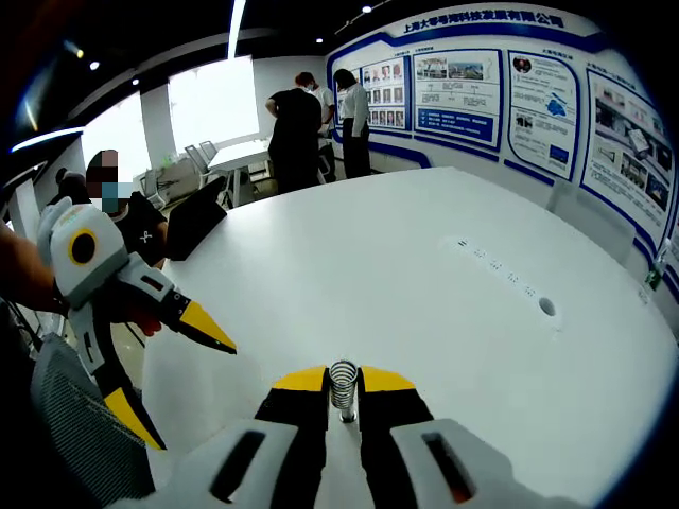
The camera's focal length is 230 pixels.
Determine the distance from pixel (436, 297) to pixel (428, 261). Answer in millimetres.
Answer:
83 millimetres
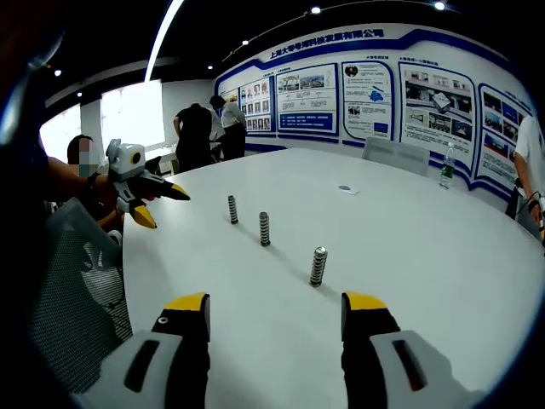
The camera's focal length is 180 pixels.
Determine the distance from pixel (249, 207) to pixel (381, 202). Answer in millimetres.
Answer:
355 millimetres
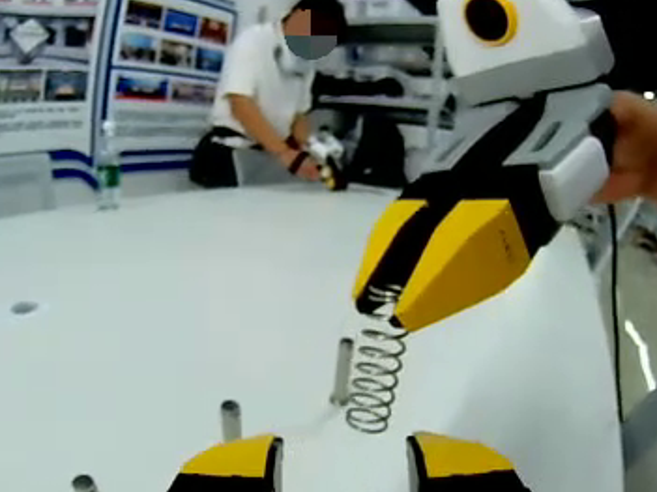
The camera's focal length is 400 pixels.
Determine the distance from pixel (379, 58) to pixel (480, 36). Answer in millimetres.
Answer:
3083 millimetres
